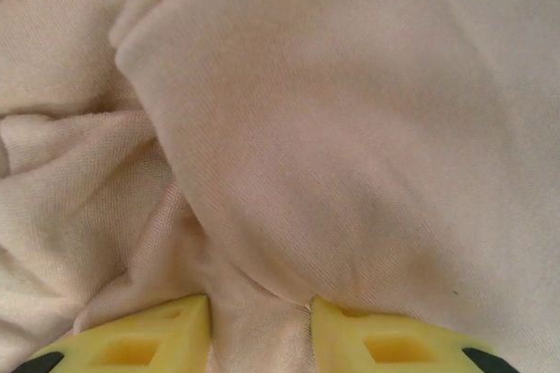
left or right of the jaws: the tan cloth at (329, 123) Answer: right
